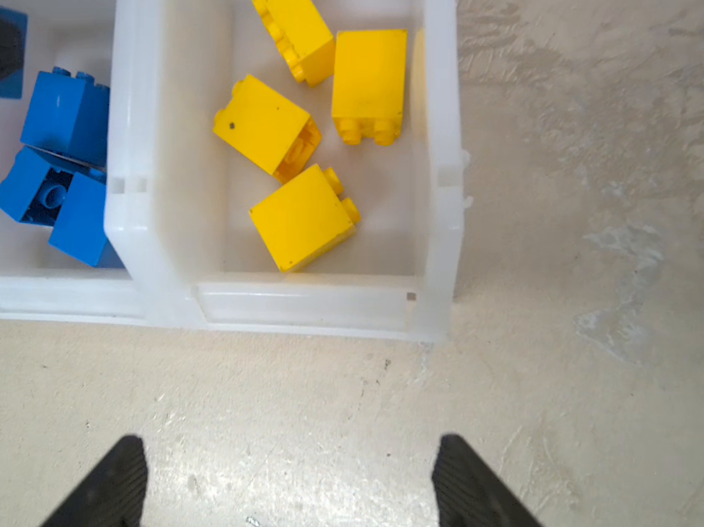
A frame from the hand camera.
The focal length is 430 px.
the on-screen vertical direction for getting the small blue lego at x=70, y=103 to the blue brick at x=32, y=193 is down
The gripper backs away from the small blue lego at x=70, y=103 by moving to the right.
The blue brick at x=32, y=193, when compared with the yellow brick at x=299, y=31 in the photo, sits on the left.
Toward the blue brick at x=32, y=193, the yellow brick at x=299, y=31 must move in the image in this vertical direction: down.
